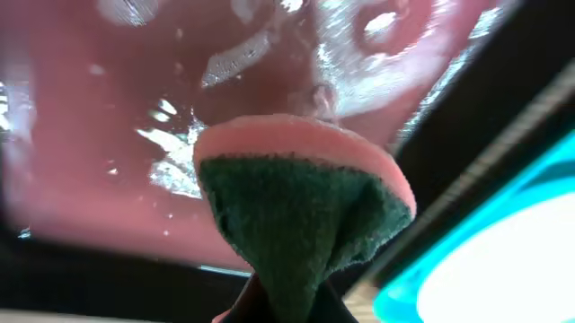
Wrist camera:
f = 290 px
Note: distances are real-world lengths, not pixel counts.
Pixel (29, 305) and pixel (184, 301) sit about 7.5 cm from each other.
In this image, the depth of pixel (47, 213) is roughly 15.3 cm.
Seen from the camera, pixel (102, 24) lies at a depth of 10.4 cm.
In this image, the depth of pixel (164, 128) is roughly 13.2 cm.
Comparing pixel (184, 301) and pixel (244, 51), the more distant object is pixel (184, 301).
The distance between the lens and pixel (341, 275) is 16.8 cm.
Pixel (29, 305) is at a depth of 14.4 cm.
